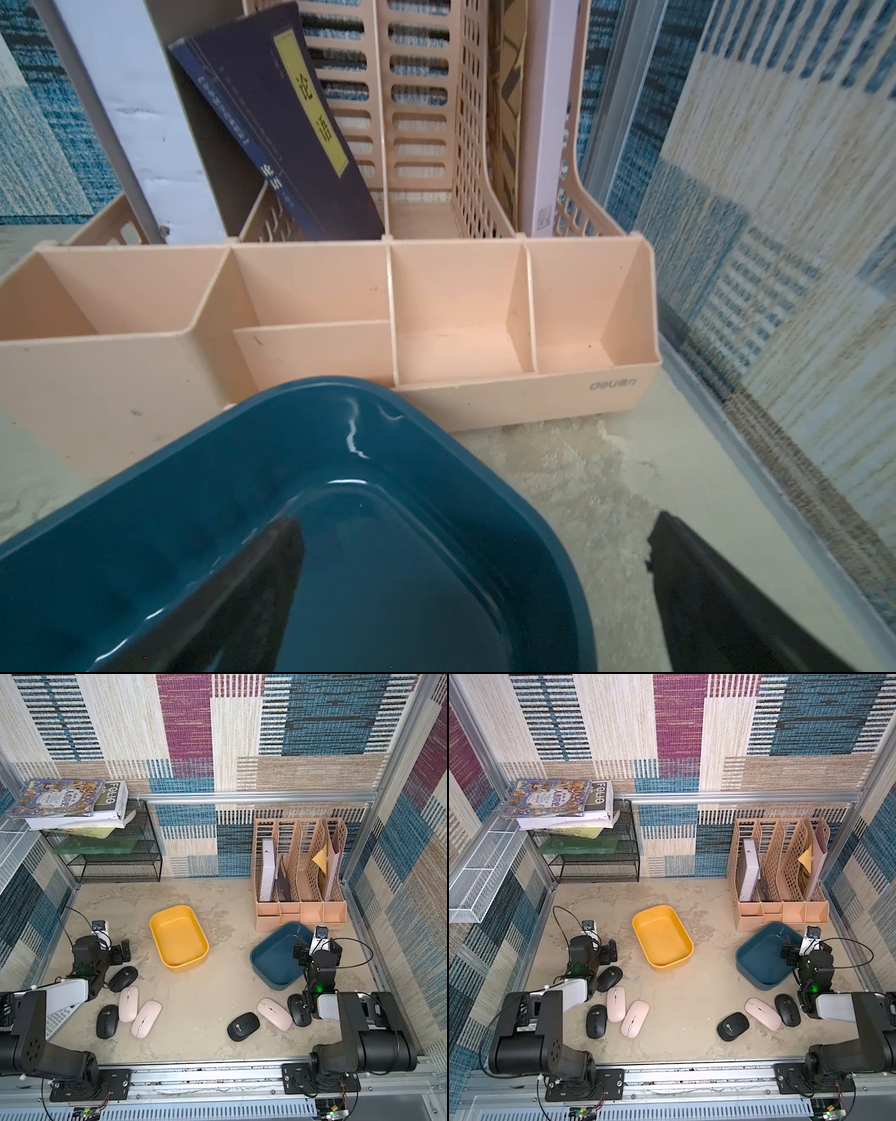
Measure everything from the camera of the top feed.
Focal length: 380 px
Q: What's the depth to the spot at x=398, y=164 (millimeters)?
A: I'd estimate 413 mm.
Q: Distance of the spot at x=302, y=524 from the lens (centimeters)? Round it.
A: About 20 cm from the camera.
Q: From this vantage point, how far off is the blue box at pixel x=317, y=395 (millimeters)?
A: Depth: 187 mm.
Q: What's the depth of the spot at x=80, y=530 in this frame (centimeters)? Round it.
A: Maybe 14 cm.
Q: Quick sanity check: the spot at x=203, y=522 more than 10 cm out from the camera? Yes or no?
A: Yes.
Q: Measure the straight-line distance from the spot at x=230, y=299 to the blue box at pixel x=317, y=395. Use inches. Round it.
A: They're about 3 in apart.
